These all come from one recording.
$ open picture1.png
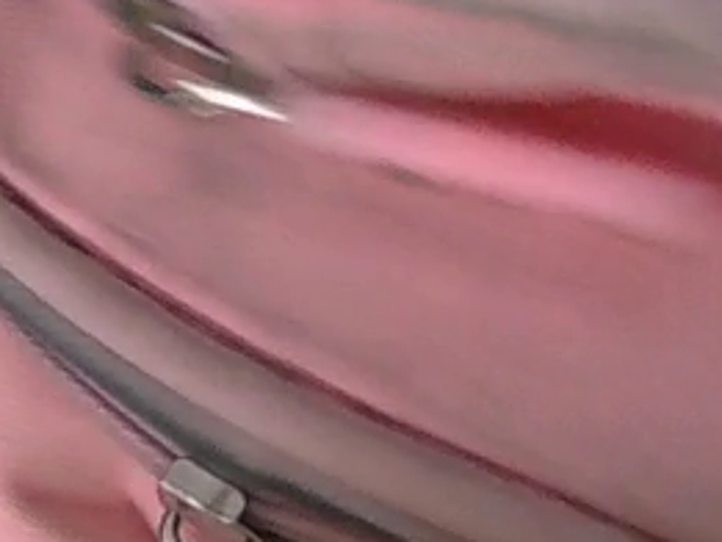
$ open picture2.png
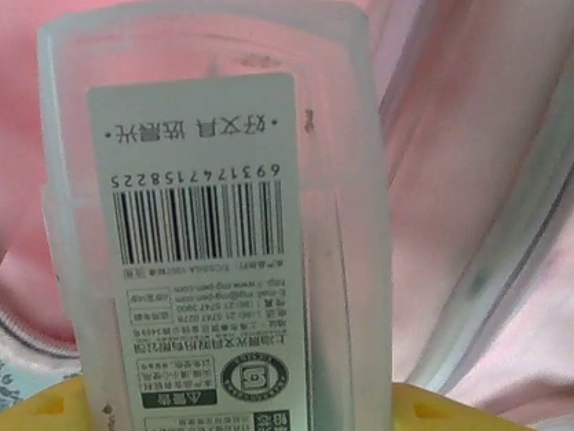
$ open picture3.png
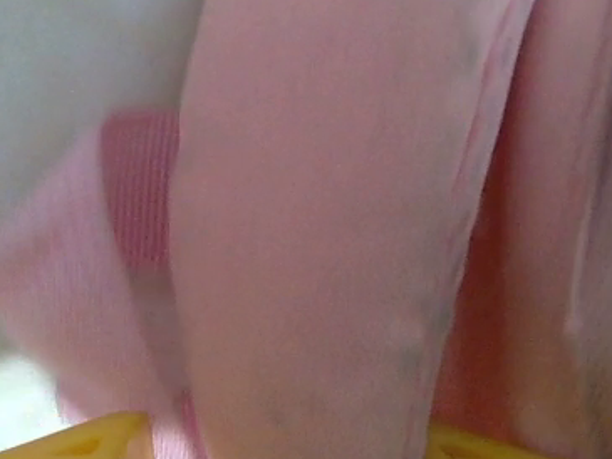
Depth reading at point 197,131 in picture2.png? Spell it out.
sixty-five millimetres

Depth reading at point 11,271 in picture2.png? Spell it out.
one hundred sixty millimetres

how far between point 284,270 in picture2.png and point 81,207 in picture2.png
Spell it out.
twenty-eight millimetres

